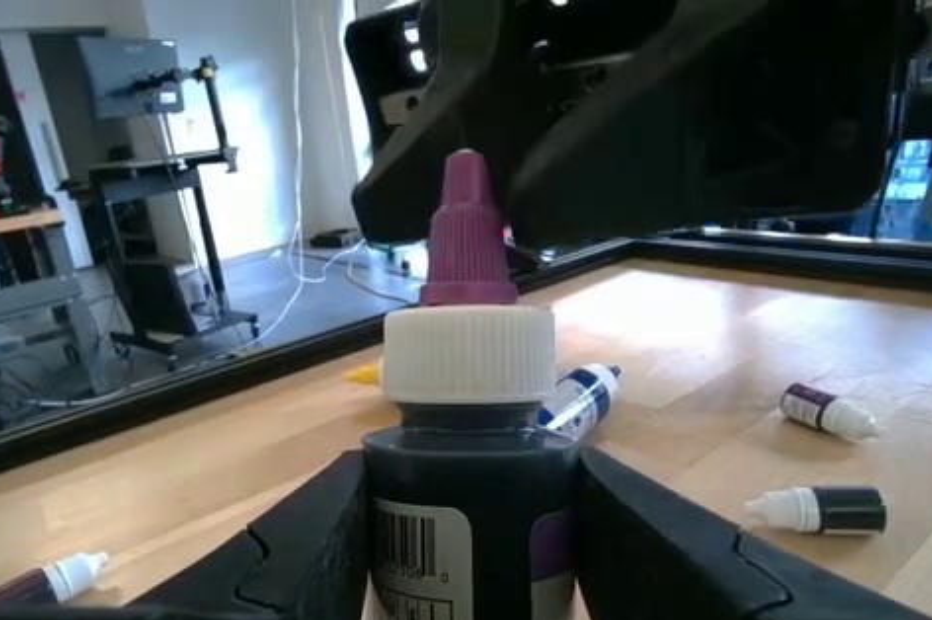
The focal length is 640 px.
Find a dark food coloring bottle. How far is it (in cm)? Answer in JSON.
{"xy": [470, 470], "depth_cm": 8.9}
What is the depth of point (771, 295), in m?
0.562
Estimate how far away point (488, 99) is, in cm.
14.6
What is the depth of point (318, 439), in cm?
39.8
